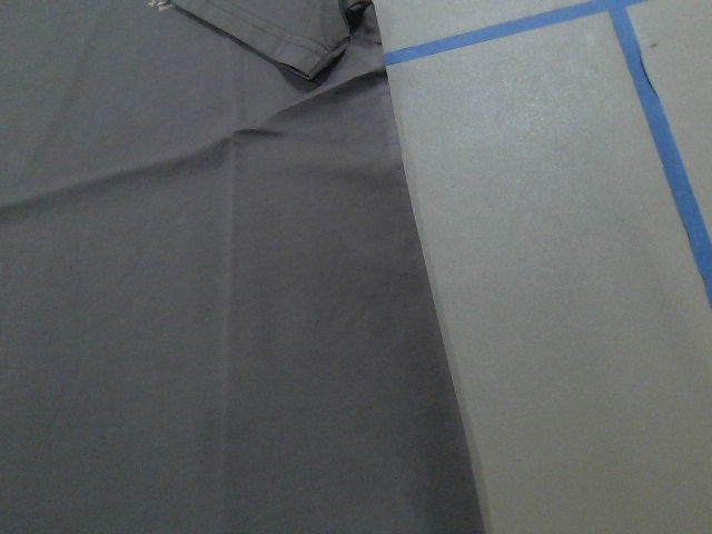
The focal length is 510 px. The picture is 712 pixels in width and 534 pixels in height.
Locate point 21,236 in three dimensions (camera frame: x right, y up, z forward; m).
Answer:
(-0.238, 0.020, 0.363)

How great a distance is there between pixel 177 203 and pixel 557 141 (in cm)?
24.0

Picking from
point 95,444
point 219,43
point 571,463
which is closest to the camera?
point 571,463

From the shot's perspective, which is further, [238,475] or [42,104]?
[42,104]

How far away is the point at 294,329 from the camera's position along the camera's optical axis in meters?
0.29

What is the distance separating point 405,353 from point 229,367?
10.1 centimetres

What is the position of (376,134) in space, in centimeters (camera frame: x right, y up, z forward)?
(1.2, 8.3, 32.4)

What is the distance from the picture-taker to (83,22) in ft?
1.39

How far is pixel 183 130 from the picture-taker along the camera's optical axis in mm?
360

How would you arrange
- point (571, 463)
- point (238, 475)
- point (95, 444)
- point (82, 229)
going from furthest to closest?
point (82, 229) > point (95, 444) > point (238, 475) > point (571, 463)

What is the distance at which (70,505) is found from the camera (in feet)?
0.95

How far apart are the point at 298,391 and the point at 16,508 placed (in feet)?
0.60

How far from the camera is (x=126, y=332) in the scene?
0.32 meters

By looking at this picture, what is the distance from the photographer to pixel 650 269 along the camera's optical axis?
260 mm

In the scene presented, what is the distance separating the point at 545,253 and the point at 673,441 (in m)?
0.11

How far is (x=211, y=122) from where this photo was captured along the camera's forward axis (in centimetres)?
35.6

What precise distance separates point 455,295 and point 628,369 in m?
0.09

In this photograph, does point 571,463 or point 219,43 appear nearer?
point 571,463

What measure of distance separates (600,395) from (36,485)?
315 millimetres

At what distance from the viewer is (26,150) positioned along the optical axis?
0.39 metres

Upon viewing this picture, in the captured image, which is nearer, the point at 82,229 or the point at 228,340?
the point at 228,340

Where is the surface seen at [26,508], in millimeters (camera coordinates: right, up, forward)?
(-191, -141, 295)

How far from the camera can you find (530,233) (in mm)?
281
